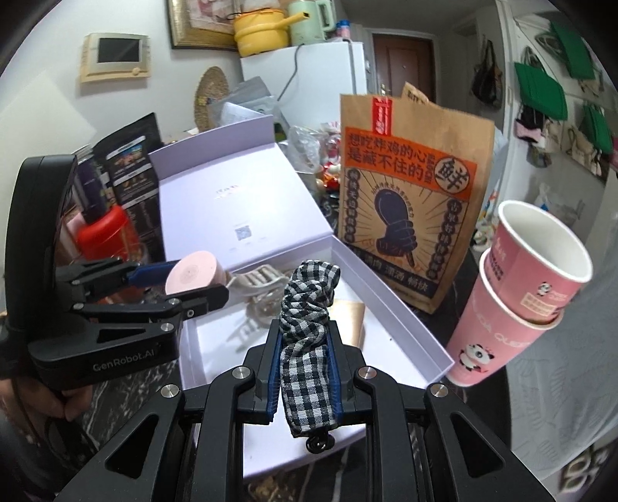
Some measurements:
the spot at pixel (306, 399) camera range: 80 mm
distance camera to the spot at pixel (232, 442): 46 mm
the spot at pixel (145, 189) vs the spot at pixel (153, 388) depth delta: 116 mm
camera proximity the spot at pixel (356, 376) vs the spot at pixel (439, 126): The spot at pixel (356, 376)
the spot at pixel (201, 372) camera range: 230 mm
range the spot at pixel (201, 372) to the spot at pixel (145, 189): 322 mm
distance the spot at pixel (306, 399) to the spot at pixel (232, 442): 39 mm
